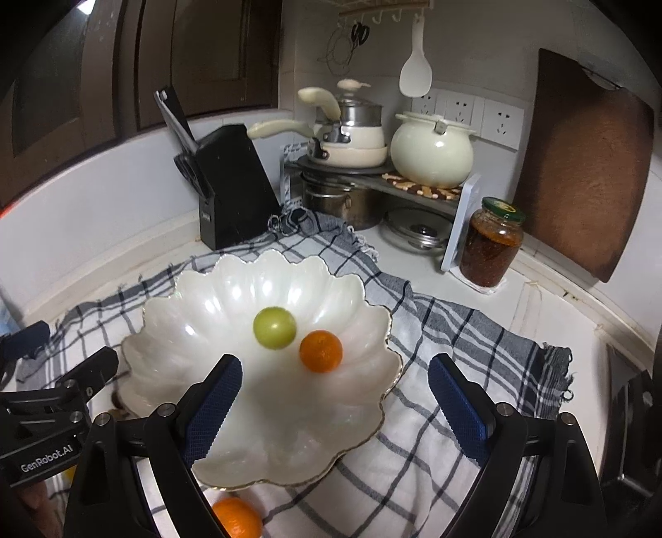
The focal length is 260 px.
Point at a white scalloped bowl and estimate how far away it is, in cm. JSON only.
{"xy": [290, 421], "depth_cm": 22.1}
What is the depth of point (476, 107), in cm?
36.3
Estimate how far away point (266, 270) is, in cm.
33.1
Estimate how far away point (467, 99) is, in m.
0.367
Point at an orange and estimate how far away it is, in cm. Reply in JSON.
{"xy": [320, 350], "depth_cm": 25.2}
